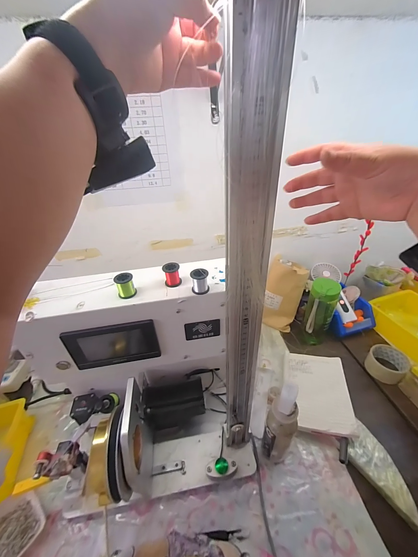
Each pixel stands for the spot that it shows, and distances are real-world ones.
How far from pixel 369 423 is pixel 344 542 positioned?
0.255 metres

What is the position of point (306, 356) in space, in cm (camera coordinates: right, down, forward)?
(26.3, 21.1, 62.8)

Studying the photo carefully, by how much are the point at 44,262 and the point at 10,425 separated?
0.457 meters

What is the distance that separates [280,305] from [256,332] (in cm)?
45.1

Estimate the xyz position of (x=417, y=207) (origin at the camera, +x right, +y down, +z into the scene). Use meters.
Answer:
(0.190, -0.065, 0.212)

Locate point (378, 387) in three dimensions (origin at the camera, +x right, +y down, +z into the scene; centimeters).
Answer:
(41.3, 26.5, 56.8)

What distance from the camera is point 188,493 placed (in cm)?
42.2

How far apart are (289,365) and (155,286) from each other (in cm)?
43.3

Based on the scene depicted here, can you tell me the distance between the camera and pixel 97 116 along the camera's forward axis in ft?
0.590

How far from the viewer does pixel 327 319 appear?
0.630 m

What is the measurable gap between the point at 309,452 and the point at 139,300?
465mm

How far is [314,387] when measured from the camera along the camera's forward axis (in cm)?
54.8

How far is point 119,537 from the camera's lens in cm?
38.6

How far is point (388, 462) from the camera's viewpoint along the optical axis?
43.3 centimetres

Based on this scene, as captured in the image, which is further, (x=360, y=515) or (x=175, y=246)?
(x=175, y=246)

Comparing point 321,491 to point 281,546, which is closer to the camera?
point 281,546

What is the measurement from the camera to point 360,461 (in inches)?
17.23

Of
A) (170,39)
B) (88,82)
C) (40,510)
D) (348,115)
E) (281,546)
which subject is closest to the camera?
(88,82)

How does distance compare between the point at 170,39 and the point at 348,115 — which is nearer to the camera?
the point at 170,39

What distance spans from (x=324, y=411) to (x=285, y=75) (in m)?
0.581

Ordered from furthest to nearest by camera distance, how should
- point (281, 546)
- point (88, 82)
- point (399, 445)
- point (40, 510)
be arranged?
point (399, 445) → point (40, 510) → point (281, 546) → point (88, 82)

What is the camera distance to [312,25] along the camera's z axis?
0.434 m

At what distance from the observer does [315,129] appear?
551mm
